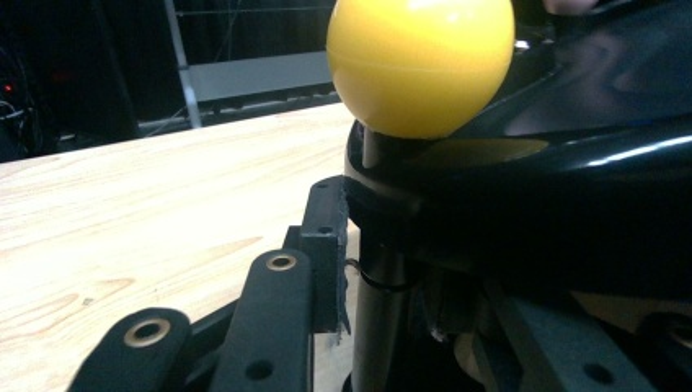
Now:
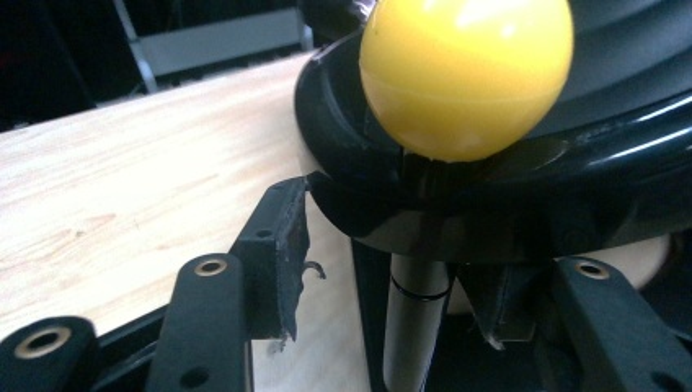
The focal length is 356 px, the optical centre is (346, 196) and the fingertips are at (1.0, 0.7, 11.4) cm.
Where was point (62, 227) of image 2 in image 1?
[69, 290]
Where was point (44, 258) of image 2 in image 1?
[38, 334]
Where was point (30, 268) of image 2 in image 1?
[17, 348]
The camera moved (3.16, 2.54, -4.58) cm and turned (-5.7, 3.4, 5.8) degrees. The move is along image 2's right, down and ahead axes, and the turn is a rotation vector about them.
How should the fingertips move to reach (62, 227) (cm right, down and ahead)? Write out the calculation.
In image 1: (69, 290)
Lens distortion: small
Corrected for the turn = (69, 290) rotated by (5.7, -3.4, -5.8) degrees = (51, 286)
Shift in y = 286 - 227 = 59 px
Pixels from centre = 286 - 196 = 90 px
Depth = (focal length · move down - pixels from centre · move ahead) / shift = (356 · 2.54 - 90 · (-4.58)) / 59 = (904.24 - (-412.2)) / 59 = 1316.44 / 59 = 22.3 cm
Right of the camera ≈ -18.0 cm
Down from the camera ≈ 2.0 cm
From the fingertips = (right, down, depth) - fingertips = (-18.0, 2.0, 22.3) - (1.0, 0.7, 11.4) = (-19.0, 1.3, 10.9) cm
Would closing now pinch that exact spot? no
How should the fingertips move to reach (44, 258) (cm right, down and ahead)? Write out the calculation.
In image 1: (38, 334)
Lens distortion: small
Corrected for the turn = (38, 334) rotated by (5.7, -3.4, -5.8) degrees = (26, 332)
Shift in y = 332 - 258 = 74 px
Pixels from centre = 332 - 196 = 136 px
Depth = (focal length · move down - pixels from centre · move ahead) / shift = (356 · 2.54 - 136 · (-4.58)) / 74 = (904.24 - (-622.88)) / 74 = 1527.12 / 74 = 20.6 cm
Right of the camera ≈ -17.7 cm
Down from the camera ≈ 3.7 cm
From the fingertips = (right, down, depth) - fingertips = (-17.7, 3.7, 20.6) - (1.0, 0.7, 11.4) = (-18.7, 3.0, 9.2) cm
Would closing now pinch that exact spot? no
